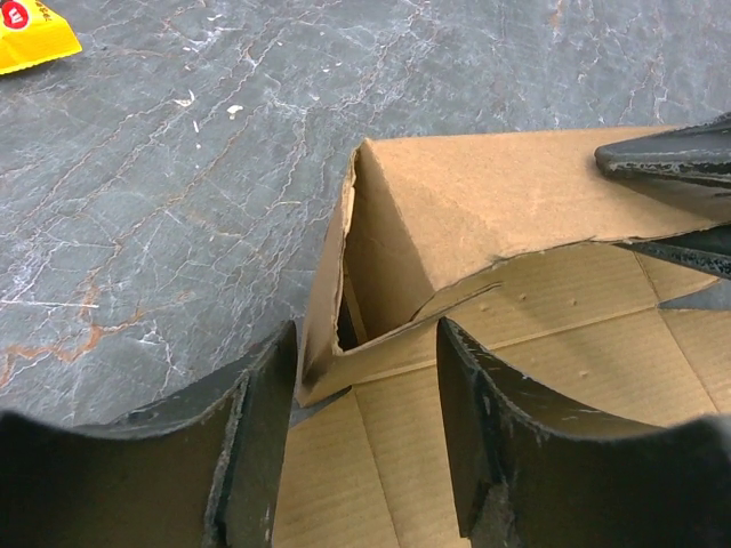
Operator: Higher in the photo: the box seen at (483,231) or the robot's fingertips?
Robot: the box seen at (483,231)
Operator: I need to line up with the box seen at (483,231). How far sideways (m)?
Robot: right 0.027 m
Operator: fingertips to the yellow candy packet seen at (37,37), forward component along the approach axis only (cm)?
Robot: approx. 13.4 cm
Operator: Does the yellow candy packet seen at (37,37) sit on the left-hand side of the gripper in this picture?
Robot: yep
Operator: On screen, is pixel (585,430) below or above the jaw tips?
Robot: below
